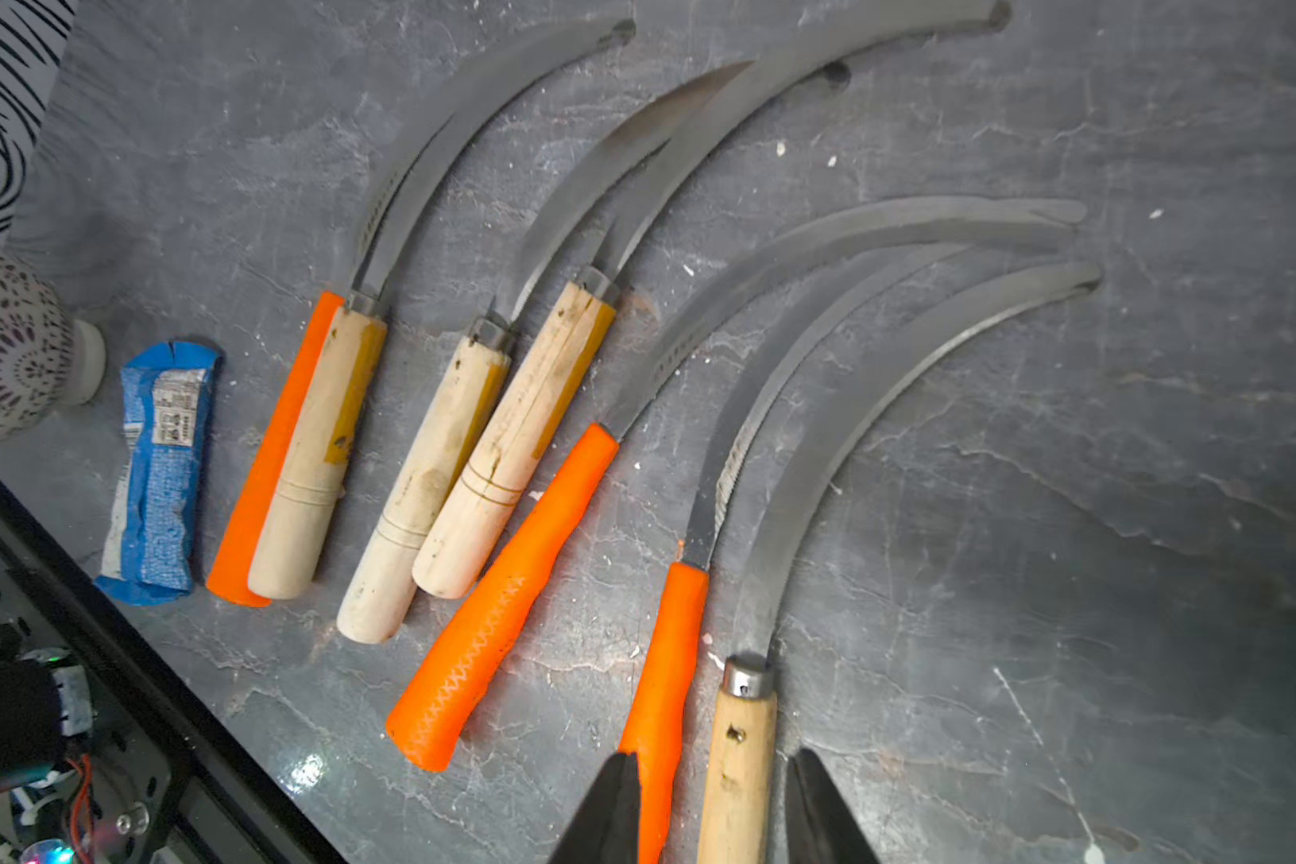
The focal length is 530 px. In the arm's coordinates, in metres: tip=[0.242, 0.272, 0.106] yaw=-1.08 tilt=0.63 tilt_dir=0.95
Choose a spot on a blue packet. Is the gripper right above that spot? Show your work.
Blue packet: pixel (162, 470)
Spot straight below the gripper: (801, 658)
Error right in the picture ≈ -0.329 m
Error up in the picture ≈ 0.067 m
Picture right, in the arm's axes = (cos(yaw), sin(yaw)) = (cos(-1.08), sin(-1.08)) = (0.471, -0.882)
Picture up, in the arm's axes = (-sin(yaw), cos(yaw)) = (0.882, 0.471)
Move = error right × picture right + error up × picture up = -0.329 × (0.471, -0.882) + 0.067 × (0.882, 0.471) = (-0.096, 0.322) m
Target = tip + move = (0.242, 0.272) + (-0.096, 0.322) = (0.146, 0.594) m
Distance to move = √((-0.096)² + 0.322²) = 0.336 m
Lined up (within 0.02 m)? 0.336 ≥ 0.02, so no
